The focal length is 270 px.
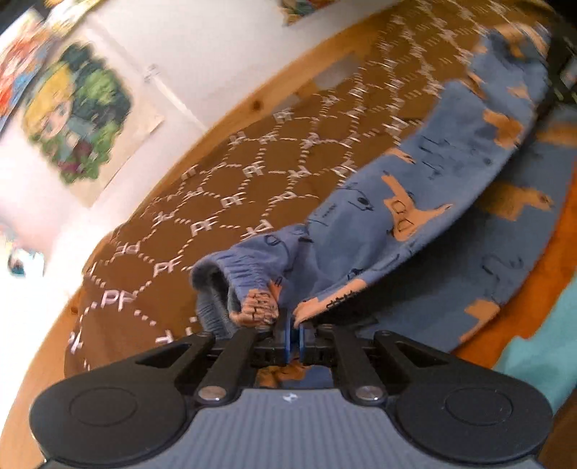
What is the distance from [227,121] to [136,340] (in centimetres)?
41.0

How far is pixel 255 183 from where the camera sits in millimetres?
372

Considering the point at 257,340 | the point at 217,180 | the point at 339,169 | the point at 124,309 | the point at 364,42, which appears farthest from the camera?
the point at 364,42

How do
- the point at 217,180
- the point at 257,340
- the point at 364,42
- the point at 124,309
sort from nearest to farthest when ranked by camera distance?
1. the point at 257,340
2. the point at 124,309
3. the point at 217,180
4. the point at 364,42

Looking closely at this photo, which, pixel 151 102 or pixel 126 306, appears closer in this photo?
pixel 126 306

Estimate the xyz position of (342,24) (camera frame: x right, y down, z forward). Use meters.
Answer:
(0.123, -0.546, 0.472)

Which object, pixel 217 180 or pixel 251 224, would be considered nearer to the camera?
pixel 251 224

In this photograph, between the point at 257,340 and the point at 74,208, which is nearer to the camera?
the point at 257,340

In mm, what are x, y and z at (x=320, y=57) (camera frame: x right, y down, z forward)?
(57, -391, 442)

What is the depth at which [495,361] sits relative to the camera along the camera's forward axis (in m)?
0.112

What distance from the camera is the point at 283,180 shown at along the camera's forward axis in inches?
14.30

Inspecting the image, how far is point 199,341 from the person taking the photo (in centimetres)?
8.8

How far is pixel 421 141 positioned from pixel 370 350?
0.253 metres

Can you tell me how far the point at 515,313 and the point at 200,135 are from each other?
56.5 cm

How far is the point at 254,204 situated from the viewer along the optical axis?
331 millimetres

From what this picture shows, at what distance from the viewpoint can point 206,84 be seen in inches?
18.01

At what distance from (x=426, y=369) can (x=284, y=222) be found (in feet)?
0.746

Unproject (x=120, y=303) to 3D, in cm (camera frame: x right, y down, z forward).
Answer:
(-15.2, 4.8, 20.0)

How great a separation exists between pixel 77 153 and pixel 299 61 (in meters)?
0.504

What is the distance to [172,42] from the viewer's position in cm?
39.7

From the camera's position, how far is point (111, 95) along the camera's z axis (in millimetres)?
396

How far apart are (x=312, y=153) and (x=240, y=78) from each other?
0.893ft

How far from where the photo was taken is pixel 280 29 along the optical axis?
450 mm
